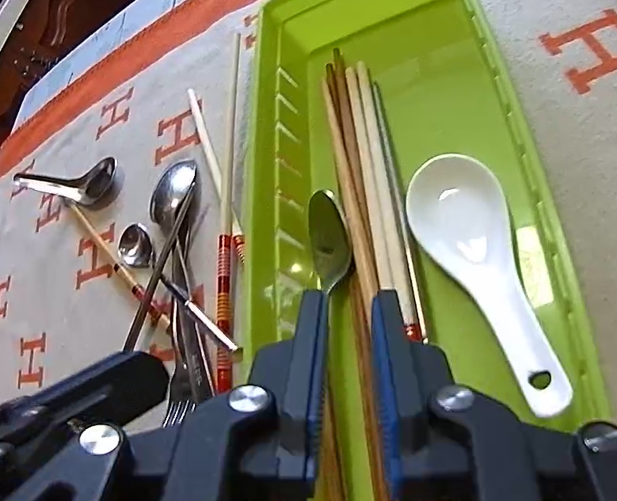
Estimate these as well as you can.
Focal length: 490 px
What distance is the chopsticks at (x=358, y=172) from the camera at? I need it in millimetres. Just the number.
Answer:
227
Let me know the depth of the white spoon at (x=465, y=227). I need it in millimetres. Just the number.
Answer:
188
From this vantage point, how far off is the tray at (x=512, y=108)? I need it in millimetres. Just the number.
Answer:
153
